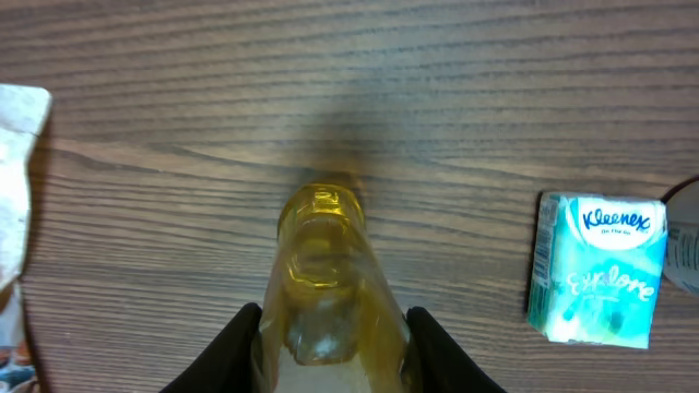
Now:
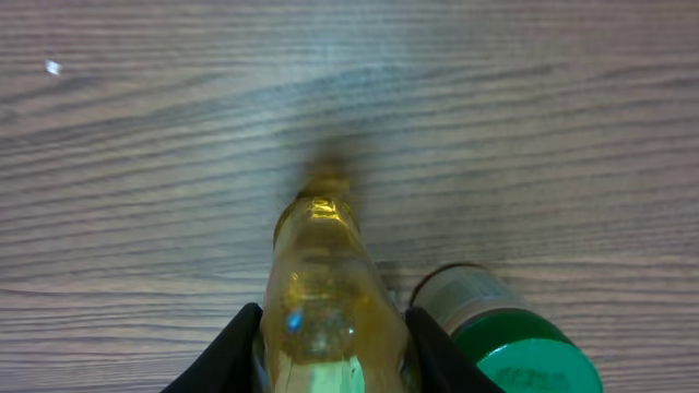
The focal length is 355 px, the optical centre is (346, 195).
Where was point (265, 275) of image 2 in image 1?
[490, 166]
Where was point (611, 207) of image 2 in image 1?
out of view
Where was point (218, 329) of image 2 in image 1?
[425, 225]
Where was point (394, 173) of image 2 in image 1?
[659, 56]
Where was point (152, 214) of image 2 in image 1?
[376, 82]
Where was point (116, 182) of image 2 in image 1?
[343, 41]
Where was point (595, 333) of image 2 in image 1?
out of view
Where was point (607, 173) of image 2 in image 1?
out of view
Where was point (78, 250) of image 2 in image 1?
[287, 116]
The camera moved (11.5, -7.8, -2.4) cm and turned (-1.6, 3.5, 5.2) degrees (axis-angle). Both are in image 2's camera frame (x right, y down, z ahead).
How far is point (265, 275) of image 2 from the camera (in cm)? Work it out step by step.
Same point in image 1: (490, 166)
Lens distortion: small
With the camera's turn undone = (490, 166) rotated by (1.6, -3.5, -5.2) degrees = (462, 145)
Parallax in x = 462 - 265 = 197 px
Pixels from centre = 462 - 346 = 116 px
Depth = (focal length * move right - pixels from centre * move ahead) / parallax = (355 * 11.5 - 116 * (-2.4)) / 197 = (4082.5 - (-278.4)) / 197 = 4360.9 / 197 = 22.1 cm
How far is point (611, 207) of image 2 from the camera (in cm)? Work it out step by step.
Same point in image 1: out of view, so can't triangulate
Depth ~ 22.2 cm
